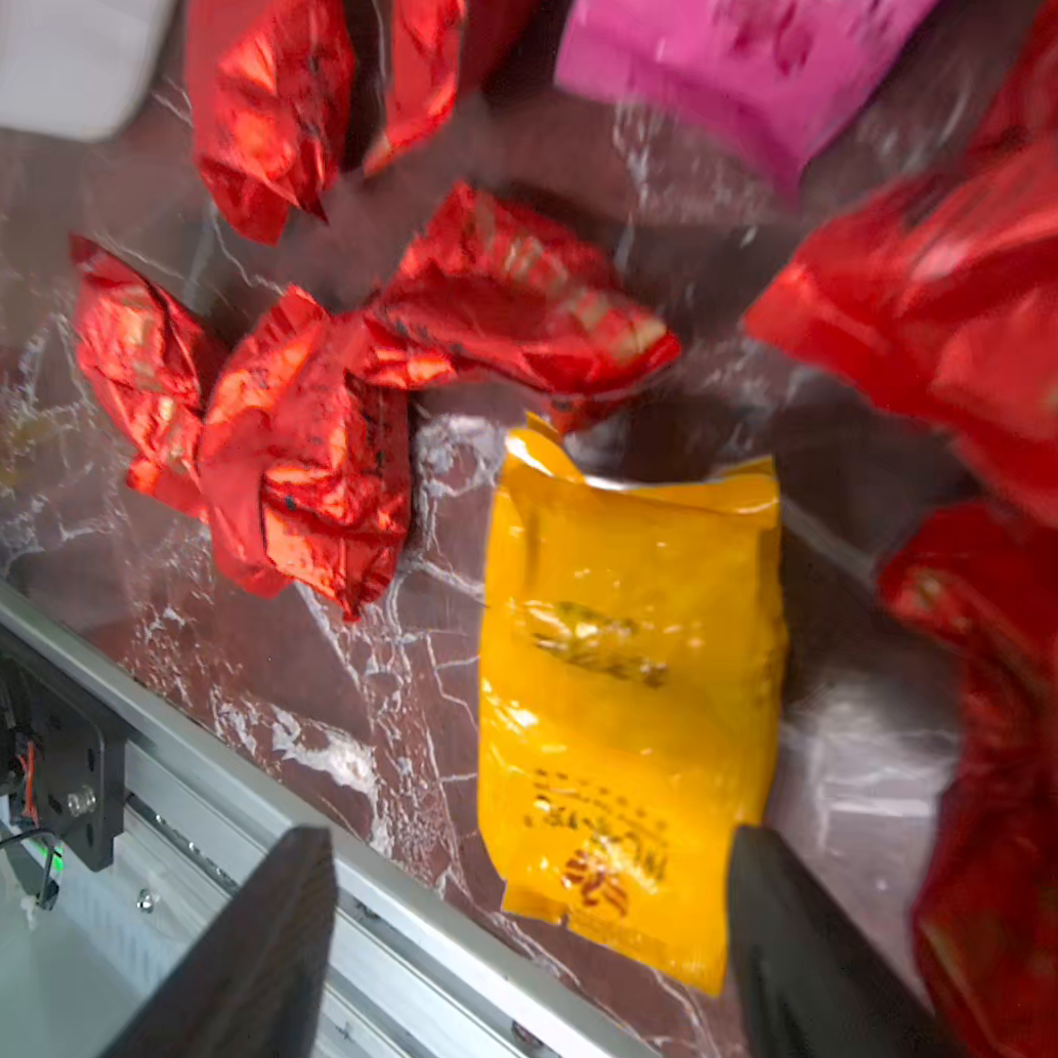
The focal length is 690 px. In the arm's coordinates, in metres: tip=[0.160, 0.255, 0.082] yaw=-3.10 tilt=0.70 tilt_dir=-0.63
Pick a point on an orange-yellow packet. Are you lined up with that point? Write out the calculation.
Orange-yellow packet: at (627, 693)
Going straight down, the gripper lands at: (625, 771)
Gap right in the image ~ 0.000 m
Gap up in the image ~ 0.013 m
Image right, in the arm's axes = (cos(yaw), sin(yaw)) = (cos(-3.10), sin(-3.10)) = (-0.999, -0.042)
Image up, in the arm's axes = (-sin(yaw), cos(yaw)) = (0.042, -0.999)
Move = gap right * image right + gap up * image up = 0.000 * (-0.999, -0.042) + 0.013 * (0.042, -0.999) = (0.001, -0.013) m
New position = tip + move = (0.160, 0.255) + (0.001, -0.013) = (0.161, 0.242) m
Distance to move = sqrt(0.001**2 + (-0.013)**2) = 0.013 m
Lined up (within 0.02 m)? 0.013 < 0.02, so yes
